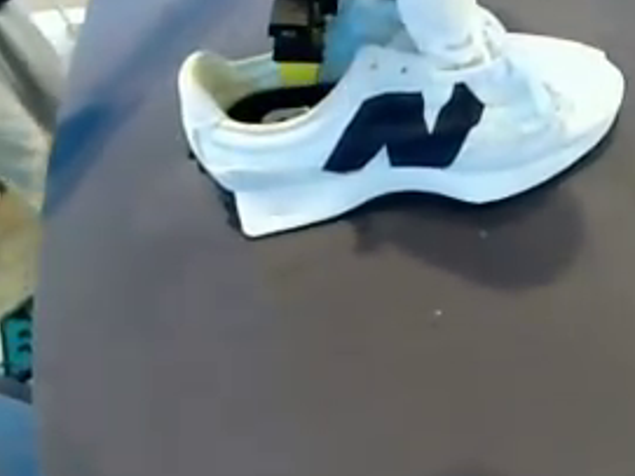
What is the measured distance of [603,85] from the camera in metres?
0.276

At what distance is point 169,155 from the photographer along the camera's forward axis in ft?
1.383

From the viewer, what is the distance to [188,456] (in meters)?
0.278

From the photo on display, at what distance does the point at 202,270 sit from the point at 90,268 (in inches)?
4.57

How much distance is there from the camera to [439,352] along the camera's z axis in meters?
0.268

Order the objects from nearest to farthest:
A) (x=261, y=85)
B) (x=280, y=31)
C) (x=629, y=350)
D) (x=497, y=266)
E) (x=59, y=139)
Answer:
(x=280, y=31) → (x=629, y=350) → (x=497, y=266) → (x=261, y=85) → (x=59, y=139)

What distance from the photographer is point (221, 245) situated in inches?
13.87

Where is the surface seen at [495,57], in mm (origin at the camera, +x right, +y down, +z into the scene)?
(98, -108, 259)

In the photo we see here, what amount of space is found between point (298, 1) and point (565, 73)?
0.184 metres

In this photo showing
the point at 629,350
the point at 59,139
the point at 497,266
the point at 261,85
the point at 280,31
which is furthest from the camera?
the point at 59,139

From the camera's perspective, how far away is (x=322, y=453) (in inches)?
10.10

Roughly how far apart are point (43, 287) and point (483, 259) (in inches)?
14.33

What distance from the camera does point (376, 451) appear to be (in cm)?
24.9

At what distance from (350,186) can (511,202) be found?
106mm

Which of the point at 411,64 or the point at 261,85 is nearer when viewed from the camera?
the point at 411,64

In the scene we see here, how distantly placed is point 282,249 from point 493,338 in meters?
0.150

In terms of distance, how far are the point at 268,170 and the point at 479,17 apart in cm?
15.1

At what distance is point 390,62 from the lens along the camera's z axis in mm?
249

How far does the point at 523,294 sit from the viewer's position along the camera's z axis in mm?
271

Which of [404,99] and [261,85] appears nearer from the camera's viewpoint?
[404,99]

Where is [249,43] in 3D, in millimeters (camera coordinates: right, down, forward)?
(-72, -203, 481)

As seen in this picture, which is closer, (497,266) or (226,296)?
(497,266)

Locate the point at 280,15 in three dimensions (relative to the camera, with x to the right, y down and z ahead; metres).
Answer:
(-0.017, -0.095, 0.193)
